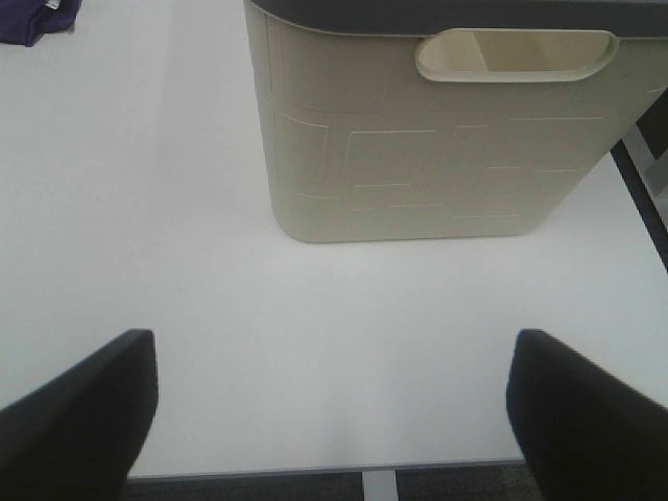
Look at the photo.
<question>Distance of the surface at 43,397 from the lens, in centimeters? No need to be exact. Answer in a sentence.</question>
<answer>The range from the camera to the surface at 43,397 is 9 cm.</answer>
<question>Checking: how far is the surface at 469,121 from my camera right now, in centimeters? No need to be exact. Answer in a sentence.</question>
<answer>The camera sees the surface at 469,121 at a depth of 28 cm.</answer>
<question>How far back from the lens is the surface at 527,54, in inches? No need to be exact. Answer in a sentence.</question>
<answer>The surface at 527,54 has a depth from the camera of 17 in.</answer>
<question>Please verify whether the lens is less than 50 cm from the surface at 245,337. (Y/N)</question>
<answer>Y</answer>
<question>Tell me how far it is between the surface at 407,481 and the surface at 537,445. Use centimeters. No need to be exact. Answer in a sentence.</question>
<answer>The real-world distance between the surface at 407,481 and the surface at 537,445 is approximately 23 cm.</answer>
